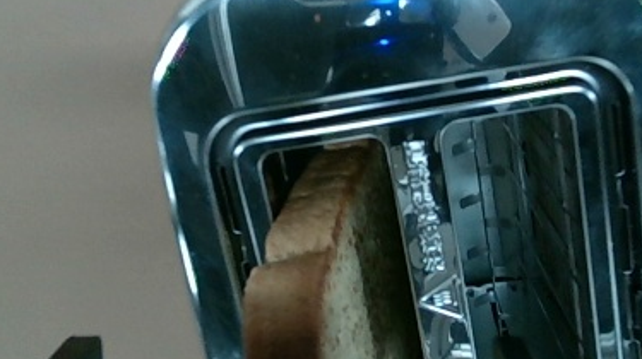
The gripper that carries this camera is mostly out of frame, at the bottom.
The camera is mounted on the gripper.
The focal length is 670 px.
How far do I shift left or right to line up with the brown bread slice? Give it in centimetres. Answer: right 0.7
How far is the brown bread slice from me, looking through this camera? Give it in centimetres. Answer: 17.0
